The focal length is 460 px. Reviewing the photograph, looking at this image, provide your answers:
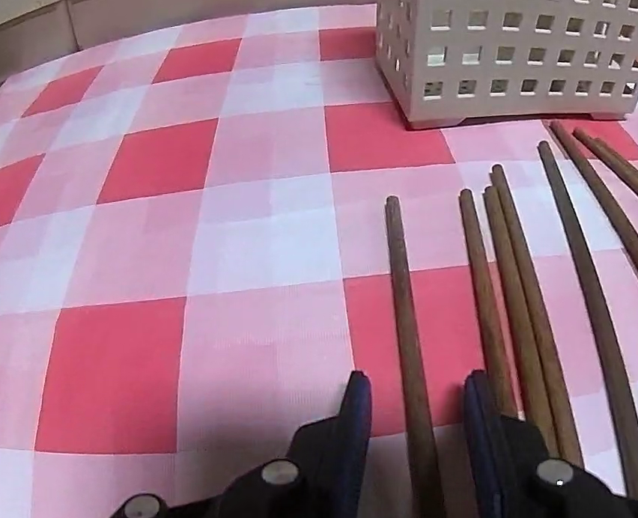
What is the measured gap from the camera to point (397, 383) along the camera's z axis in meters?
0.134

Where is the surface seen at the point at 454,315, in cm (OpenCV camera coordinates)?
(4.4, 1.9, 14.7)

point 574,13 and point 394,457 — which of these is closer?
point 394,457

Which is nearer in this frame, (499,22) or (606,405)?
(606,405)

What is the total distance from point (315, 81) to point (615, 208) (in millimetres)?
177

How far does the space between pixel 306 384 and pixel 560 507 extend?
8.8 centimetres

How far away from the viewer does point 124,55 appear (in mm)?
321

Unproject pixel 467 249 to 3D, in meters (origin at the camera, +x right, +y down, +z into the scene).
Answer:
(0.055, -0.004, 0.164)

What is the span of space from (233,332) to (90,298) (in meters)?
0.065

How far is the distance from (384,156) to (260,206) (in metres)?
0.061

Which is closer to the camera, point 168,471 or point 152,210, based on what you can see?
point 168,471

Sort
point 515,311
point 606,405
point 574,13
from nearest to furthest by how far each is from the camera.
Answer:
point 606,405, point 515,311, point 574,13

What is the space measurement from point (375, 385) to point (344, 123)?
138mm

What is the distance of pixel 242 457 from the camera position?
0.404ft

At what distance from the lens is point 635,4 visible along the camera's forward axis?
0.163 m

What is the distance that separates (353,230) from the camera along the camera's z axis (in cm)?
17.6

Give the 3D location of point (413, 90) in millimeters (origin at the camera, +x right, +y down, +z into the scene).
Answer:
(41, -77, 198)

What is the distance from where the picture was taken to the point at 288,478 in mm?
74

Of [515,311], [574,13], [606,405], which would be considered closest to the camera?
[606,405]

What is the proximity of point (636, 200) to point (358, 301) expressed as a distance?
0.459ft

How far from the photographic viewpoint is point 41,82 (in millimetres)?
319

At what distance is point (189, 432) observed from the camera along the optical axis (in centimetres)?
12.9

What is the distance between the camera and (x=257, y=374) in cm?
14.0
